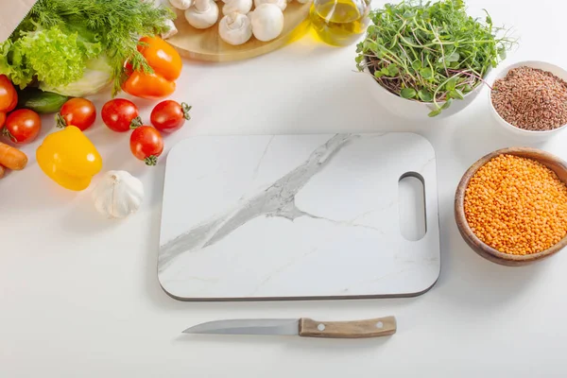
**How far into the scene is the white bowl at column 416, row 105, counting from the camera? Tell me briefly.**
Roughly 103.5 centimeters.

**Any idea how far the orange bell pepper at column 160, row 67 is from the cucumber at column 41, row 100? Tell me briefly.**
About 14.4 centimeters apart.

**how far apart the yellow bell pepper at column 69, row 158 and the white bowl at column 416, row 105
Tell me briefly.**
Close to 38.4 centimeters.

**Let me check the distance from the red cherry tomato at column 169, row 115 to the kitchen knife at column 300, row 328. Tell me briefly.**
My estimate is 29.1 centimeters.

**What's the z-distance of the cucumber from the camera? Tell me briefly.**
110.5 centimeters or so.

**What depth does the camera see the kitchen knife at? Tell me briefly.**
The kitchen knife sits about 98.3 centimeters away.

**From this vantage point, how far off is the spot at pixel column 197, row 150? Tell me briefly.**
It's 108.4 centimeters away.

